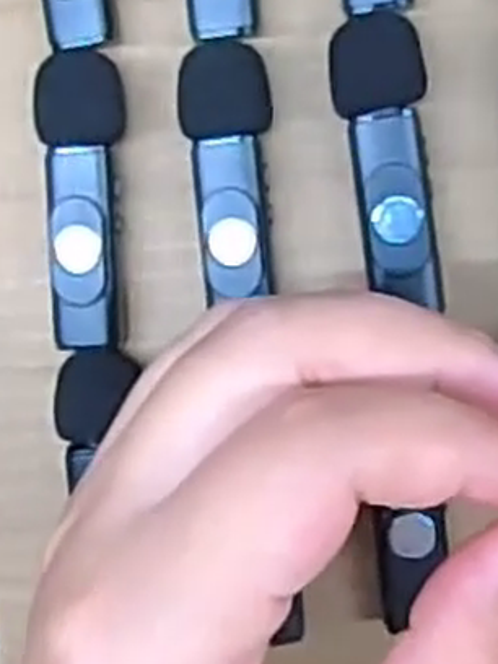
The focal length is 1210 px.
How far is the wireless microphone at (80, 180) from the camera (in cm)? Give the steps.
Edge pixels: (82, 48), (82, 349)
True size parallel to the image plane ≈ 6.8 cm
Apparent size = 349 - 48 = 301 px
Distance from the camera = focal length × true size / apparent size = 1210 × 6.8 / 301 = 27.3 cm
